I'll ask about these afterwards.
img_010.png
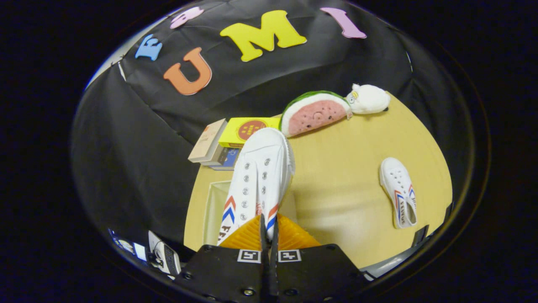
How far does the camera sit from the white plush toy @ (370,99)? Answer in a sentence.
From the viewpoint of this photo, the white plush toy @ (370,99) is 15.1 inches away.

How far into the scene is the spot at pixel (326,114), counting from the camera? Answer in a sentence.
Relative to the camera, the spot at pixel (326,114) sits at a depth of 18.3 inches.

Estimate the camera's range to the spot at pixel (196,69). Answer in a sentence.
The range from the camera to the spot at pixel (196,69) is 21.2 inches.

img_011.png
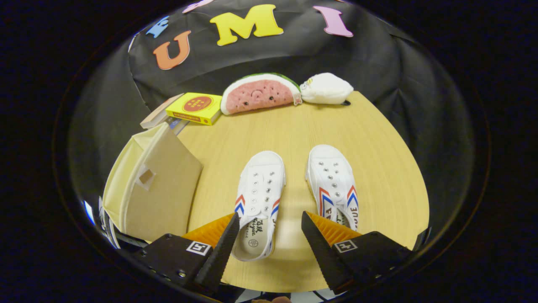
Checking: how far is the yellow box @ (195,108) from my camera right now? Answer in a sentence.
The estimated depth of the yellow box @ (195,108) from the camera is 18.4 inches.

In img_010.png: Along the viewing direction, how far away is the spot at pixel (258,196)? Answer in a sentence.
The distance between the lens and the spot at pixel (258,196) is 5.6 inches.

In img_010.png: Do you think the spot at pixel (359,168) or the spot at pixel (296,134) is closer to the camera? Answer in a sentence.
Checking the spot at pixel (359,168) against the spot at pixel (296,134), the one with less depth is the spot at pixel (359,168).

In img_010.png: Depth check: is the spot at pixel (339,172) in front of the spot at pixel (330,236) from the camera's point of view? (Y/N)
N

